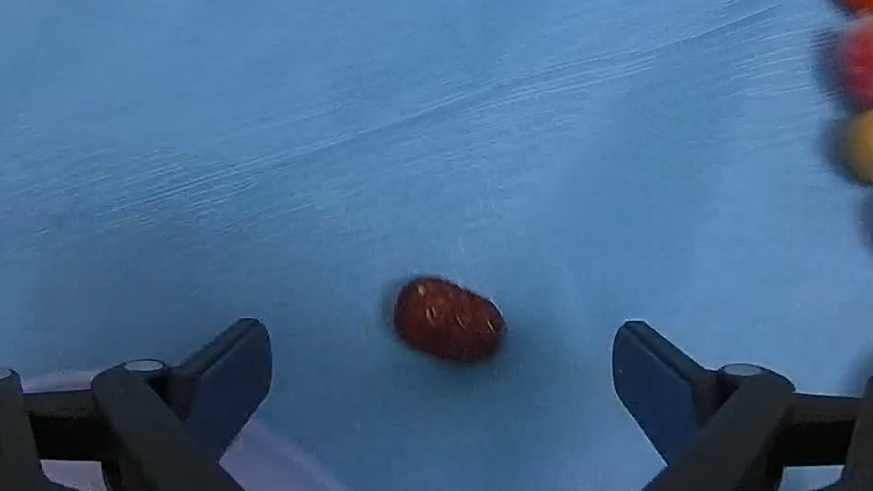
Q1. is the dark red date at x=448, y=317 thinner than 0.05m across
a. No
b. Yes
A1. b. Yes

